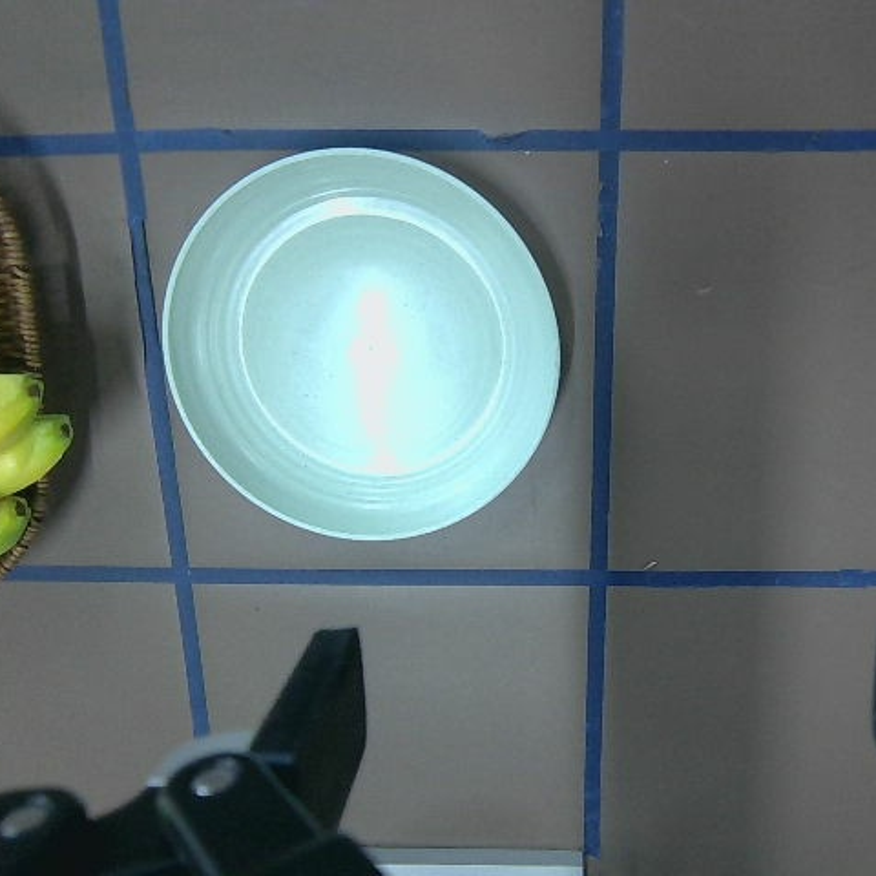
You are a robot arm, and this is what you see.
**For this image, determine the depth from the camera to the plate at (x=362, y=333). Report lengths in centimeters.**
44.3 centimeters

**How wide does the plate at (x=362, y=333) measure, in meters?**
0.196 meters

